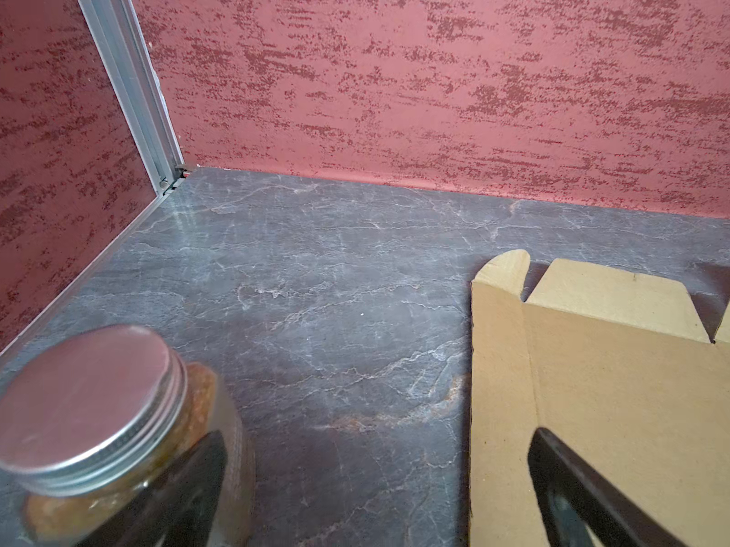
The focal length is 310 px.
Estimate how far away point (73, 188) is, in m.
0.310
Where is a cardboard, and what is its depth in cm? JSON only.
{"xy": [688, 416], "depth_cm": 22.1}
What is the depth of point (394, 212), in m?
0.377
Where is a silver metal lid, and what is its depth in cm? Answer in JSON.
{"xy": [89, 407], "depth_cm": 8.9}
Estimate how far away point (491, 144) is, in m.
0.413
